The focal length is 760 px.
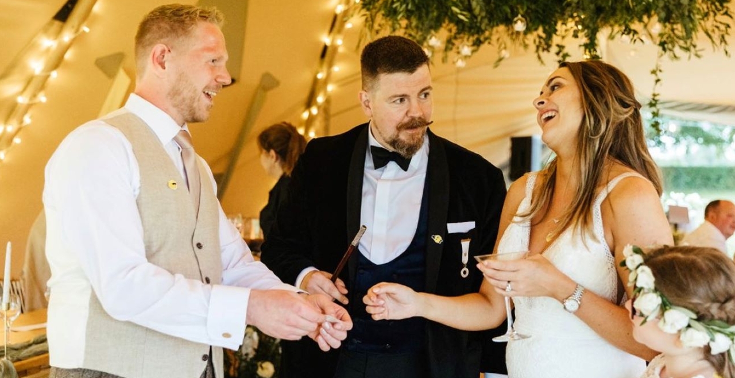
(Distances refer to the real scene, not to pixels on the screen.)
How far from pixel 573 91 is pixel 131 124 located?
4.24ft

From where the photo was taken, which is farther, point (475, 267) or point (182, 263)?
point (475, 267)

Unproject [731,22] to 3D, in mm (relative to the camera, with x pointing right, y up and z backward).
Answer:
(3621, 1655, -7559)

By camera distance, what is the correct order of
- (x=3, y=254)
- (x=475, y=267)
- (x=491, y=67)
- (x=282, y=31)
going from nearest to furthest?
(x=475, y=267) < (x=3, y=254) < (x=282, y=31) < (x=491, y=67)

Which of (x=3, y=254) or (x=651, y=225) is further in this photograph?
(x=3, y=254)

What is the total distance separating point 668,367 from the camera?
6.28ft

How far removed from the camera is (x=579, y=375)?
2144 mm

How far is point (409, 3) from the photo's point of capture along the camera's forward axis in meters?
4.87

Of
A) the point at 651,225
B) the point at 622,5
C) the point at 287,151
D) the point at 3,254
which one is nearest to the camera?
the point at 651,225

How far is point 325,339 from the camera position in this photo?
7.40ft

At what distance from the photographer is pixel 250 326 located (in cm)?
405

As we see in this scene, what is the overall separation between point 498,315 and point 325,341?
62 centimetres

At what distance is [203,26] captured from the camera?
224 cm

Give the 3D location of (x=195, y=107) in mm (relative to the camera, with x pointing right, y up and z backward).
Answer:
(-504, 238, -2225)

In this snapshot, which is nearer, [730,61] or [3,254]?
[3,254]

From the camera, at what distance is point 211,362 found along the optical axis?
7.14ft

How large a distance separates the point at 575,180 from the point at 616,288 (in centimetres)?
34

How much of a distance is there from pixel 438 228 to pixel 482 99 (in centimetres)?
621

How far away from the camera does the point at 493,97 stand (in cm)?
864

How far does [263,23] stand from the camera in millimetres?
6438

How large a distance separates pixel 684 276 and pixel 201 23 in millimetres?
1495

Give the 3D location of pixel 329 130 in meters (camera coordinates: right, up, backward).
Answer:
(-0.40, 0.62, -8.01)

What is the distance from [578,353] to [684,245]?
425 mm
